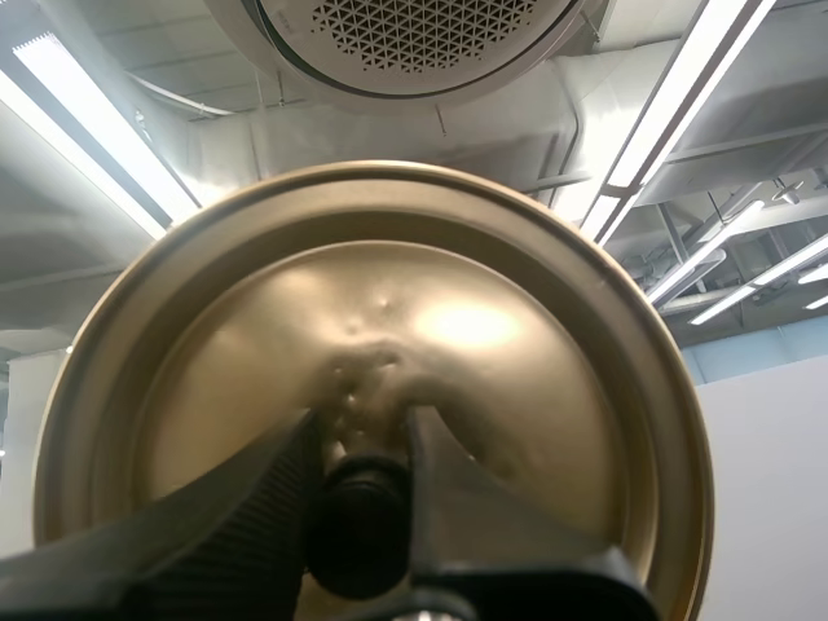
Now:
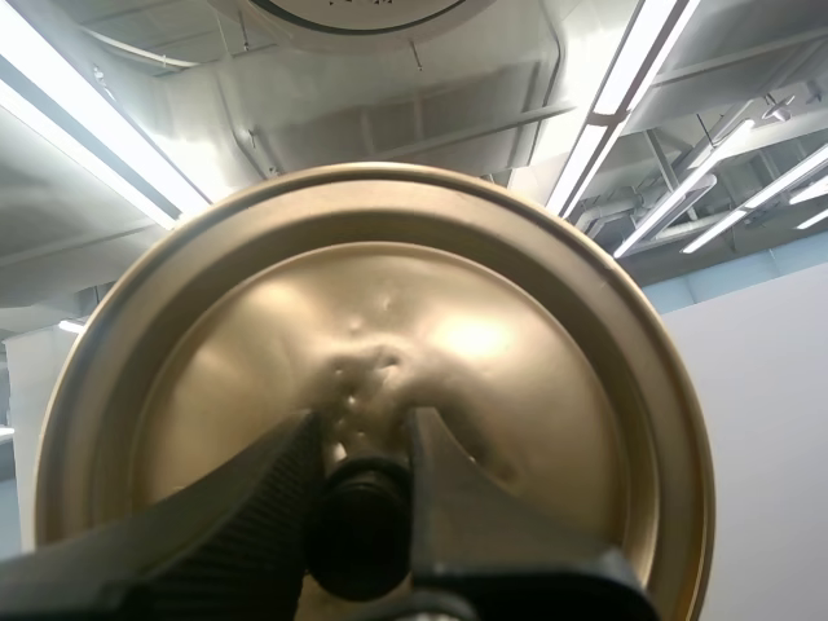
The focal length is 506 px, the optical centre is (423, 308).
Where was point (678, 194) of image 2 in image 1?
[688, 266]
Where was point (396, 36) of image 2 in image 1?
[423, 102]
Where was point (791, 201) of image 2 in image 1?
[800, 280]
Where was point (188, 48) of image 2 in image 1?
[225, 98]
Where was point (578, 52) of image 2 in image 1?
[595, 128]
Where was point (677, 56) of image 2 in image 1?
[690, 137]
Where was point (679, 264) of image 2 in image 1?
[687, 335]
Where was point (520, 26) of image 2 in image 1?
[541, 100]
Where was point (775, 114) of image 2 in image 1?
[784, 197]
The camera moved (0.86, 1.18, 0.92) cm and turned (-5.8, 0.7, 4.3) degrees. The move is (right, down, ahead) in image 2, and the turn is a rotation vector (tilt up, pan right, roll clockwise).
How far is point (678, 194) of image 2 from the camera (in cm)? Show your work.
In image 1: (688, 266)
Lens distortion: small
Corrected for the turn = (688, 266) rotated by (5.8, -0.7, -4.3) degrees = (678, 194)
Disparity in x = 678 - 678 = 0 px, too small to triangulate
Depth by eye ≈ 441.0 cm
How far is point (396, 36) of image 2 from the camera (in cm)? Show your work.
In image 1: (423, 102)
Lens distortion: small
Corrected for the turn = (423, 102) rotated by (5.8, -0.7, -4.3) degrees = (398, 40)
Disparity in y = 40 - 36 = 4 px, too small to triangulate
Depth by eye ≈ 151.4 cm
